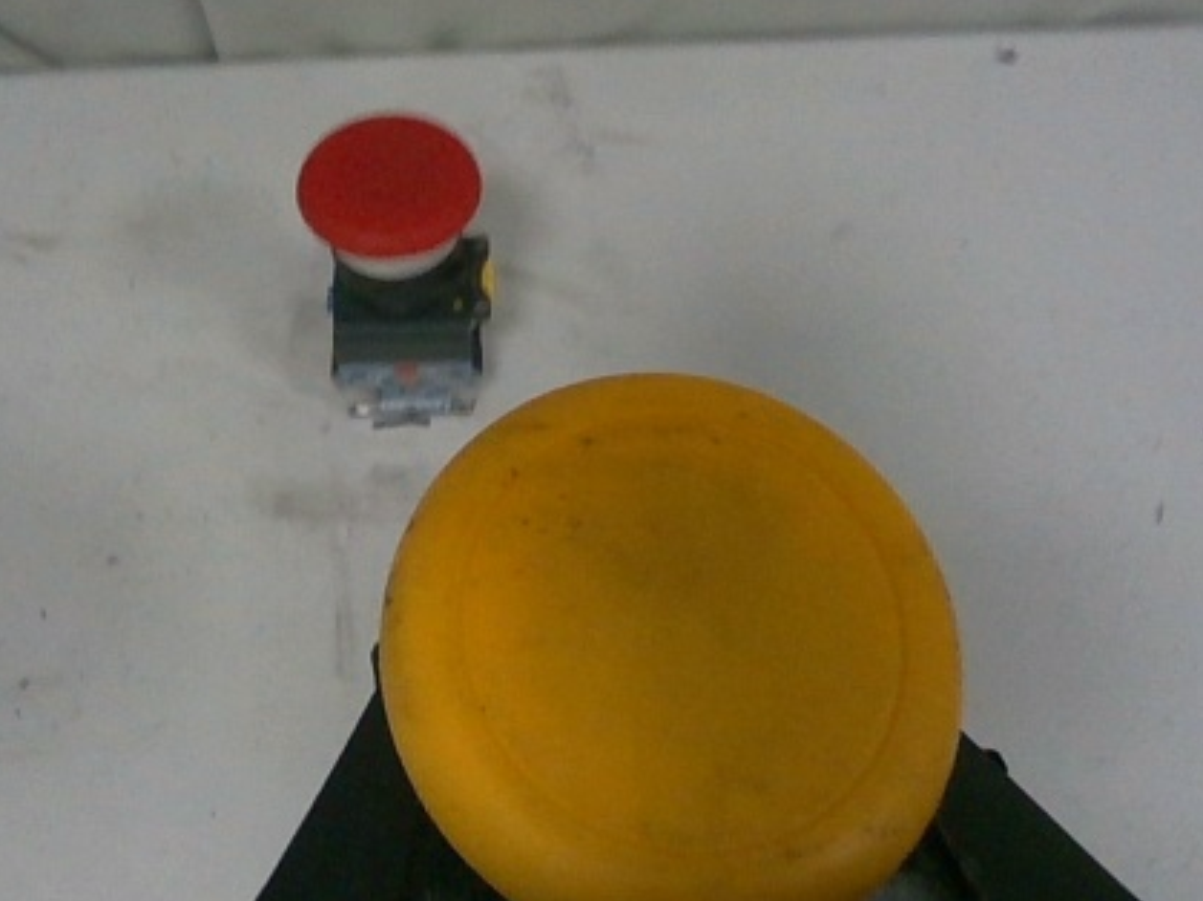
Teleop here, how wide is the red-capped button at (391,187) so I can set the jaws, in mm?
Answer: 38
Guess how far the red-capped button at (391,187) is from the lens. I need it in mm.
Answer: 238
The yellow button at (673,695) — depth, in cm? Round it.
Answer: 7
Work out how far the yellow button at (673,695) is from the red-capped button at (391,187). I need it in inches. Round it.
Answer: 7
